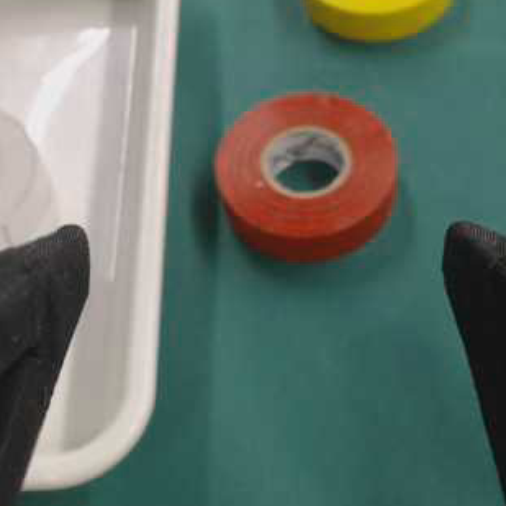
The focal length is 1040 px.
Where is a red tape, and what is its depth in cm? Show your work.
Pixel: (290, 225)
Opposite edges: (216, 177), (395, 177)
Size in the image = 395 − 216 = 179 px
Real size ≈ 7.2 cm
Distance = focal length × real size ÷ size in the image = 1040 × 7.2 ÷ 179 = 41.8 cm
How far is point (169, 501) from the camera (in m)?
0.367
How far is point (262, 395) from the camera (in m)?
0.387
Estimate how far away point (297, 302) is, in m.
0.409
